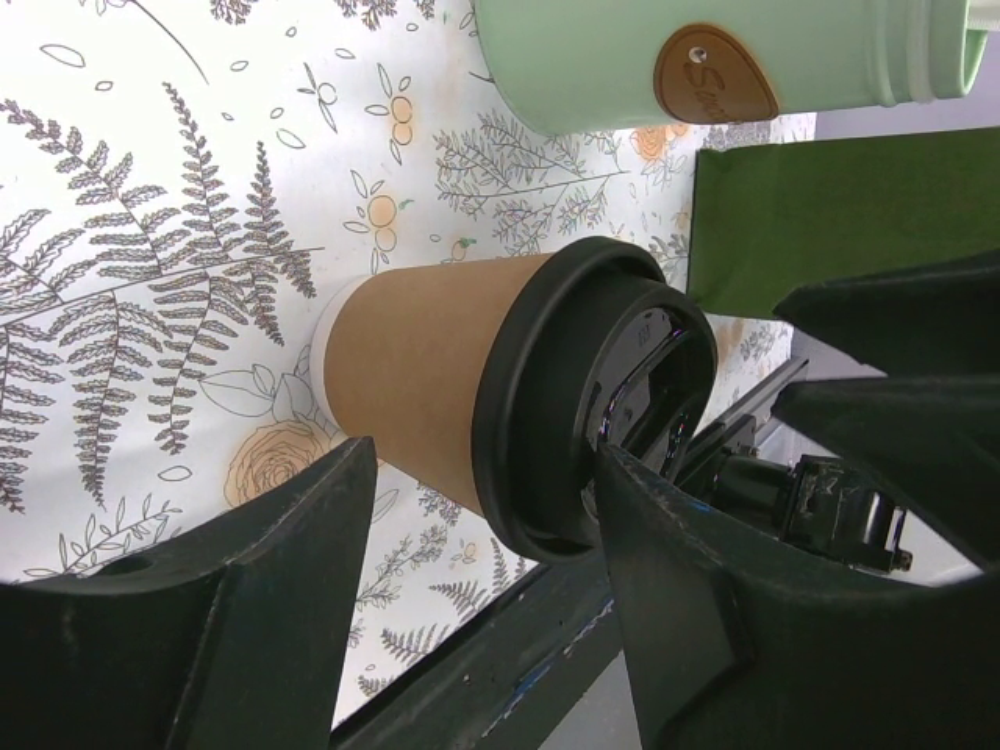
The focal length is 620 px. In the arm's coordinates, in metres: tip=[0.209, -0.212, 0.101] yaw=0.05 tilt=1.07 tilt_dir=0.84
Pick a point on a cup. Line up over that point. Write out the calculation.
Cup: pixel (488, 374)
Where the gripper would land: (482, 454)
Error right in the image ~ -0.002 m
Error up in the image ~ 0.020 m
Image right, in the arm's axes = (cos(yaw), sin(yaw)) = (cos(0.05), sin(0.05)) = (0.999, 0.050)
Image up, in the arm's axes = (-sin(yaw), cos(yaw)) = (-0.050, 0.999)
Move = error right * image right + error up * image up = -0.002 * (0.999, 0.050) + 0.020 * (-0.050, 0.999) = (-0.003, 0.020) m
Target = tip + move = (0.209, -0.212) + (-0.003, 0.020) = (0.206, -0.192) m
Distance to move = sqrt((-0.003)**2 + 0.020**2) = 0.02022 m
Lined up before moving (within 0.02 m)? 0.02022 >= 0.02, so no
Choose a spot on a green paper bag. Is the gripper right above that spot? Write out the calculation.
Green paper bag: pixel (792, 214)
Where the gripper would land: (482, 454)
Error right in the image ~ 0.314 m
Error up in the image ~ 0.072 m
Image right, in the arm's axes = (cos(yaw), sin(yaw)) = (cos(0.05), sin(0.05)) = (0.999, 0.050)
Image up, in the arm's axes = (-sin(yaw), cos(yaw)) = (-0.050, 0.999)
Move = error right * image right + error up * image up = 0.314 * (0.999, 0.050) + 0.072 * (-0.050, 0.999) = (0.310, 0.088) m
Target = tip + move = (0.209, -0.212) + (0.310, 0.088) = (0.519, -0.124) m
Distance to move = sqrt(0.310**2 + 0.088**2) = 0.322 m
Lined up (within 0.02 m)? 0.322 >= 0.02, so no
